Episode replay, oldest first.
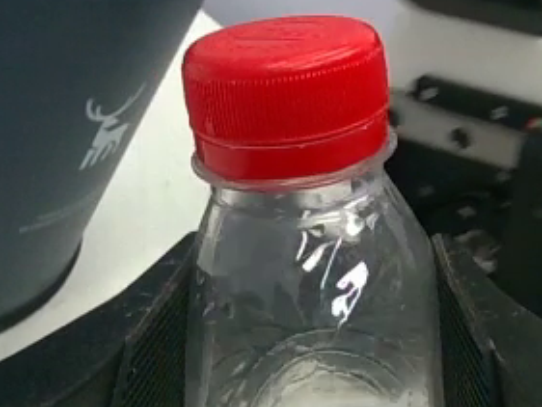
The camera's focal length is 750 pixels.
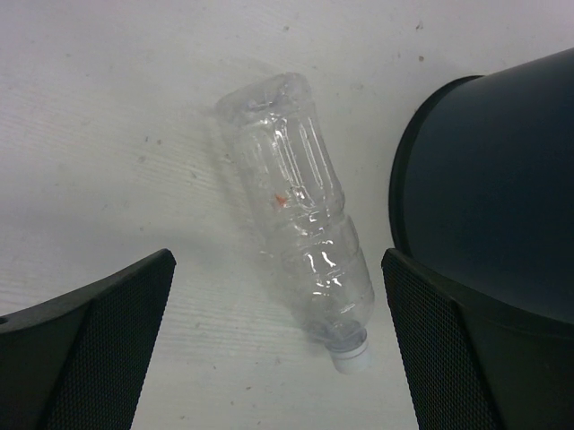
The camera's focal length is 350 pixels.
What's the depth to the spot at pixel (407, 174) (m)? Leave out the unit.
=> 0.289
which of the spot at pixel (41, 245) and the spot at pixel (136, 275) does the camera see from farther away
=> spot at pixel (41, 245)
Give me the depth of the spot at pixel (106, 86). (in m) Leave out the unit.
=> 0.215
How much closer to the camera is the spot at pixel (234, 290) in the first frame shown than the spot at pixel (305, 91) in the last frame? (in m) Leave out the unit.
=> 0.083
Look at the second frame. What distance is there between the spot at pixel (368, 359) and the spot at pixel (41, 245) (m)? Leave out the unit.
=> 0.229
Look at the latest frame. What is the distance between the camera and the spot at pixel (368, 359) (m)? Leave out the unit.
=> 0.256
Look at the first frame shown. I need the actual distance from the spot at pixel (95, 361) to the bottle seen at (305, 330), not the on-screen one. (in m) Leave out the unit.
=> 0.043
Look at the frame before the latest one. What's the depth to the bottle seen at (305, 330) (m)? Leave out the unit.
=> 0.122
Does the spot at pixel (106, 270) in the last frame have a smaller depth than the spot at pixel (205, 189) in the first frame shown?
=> yes
